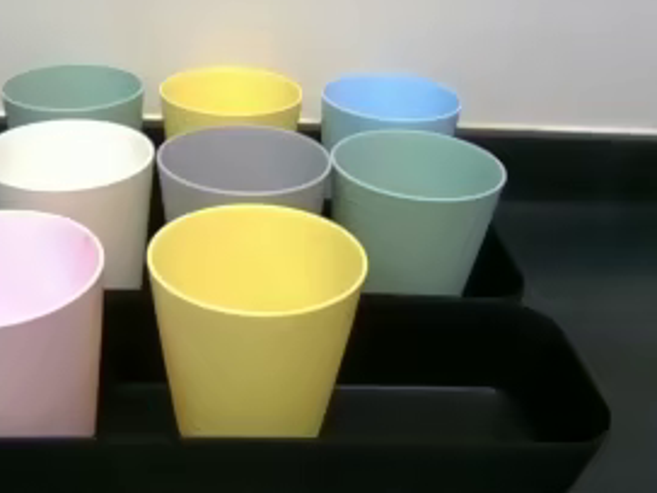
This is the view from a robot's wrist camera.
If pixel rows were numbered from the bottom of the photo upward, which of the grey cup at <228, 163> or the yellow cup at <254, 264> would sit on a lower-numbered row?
the yellow cup
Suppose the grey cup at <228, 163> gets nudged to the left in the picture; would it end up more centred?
no
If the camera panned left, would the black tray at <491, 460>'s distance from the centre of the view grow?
yes
